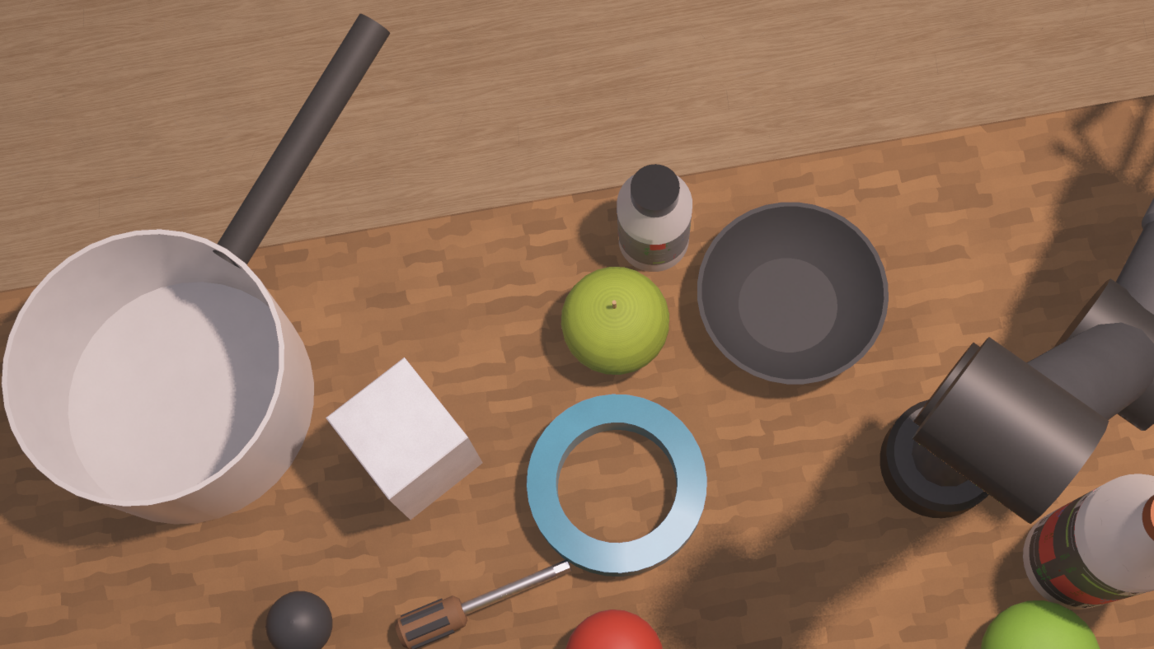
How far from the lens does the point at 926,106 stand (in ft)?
5.731

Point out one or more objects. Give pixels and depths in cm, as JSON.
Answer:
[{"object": "bottle", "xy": [654, 218], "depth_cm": 90.2}, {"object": "bowl", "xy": [792, 292], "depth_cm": 96.6}]

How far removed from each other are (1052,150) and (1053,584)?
29.7 centimetres

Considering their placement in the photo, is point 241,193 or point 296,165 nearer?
point 296,165

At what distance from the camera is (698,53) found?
5.831 ft

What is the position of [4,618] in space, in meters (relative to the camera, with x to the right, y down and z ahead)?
(-0.363, 0.187, 0.934)

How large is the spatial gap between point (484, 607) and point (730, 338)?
0.759ft

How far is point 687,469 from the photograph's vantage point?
918 millimetres

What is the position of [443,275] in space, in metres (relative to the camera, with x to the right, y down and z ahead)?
(-0.089, -0.033, 0.984)

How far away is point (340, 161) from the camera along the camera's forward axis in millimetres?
1759

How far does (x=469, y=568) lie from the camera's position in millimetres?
931

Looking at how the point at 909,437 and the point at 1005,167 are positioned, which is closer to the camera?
the point at 909,437

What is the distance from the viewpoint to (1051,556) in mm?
857

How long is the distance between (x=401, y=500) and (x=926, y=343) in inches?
13.92

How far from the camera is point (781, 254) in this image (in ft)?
3.190

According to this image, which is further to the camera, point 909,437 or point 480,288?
point 480,288

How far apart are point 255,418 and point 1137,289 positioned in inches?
21.38

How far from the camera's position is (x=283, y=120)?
1.776m
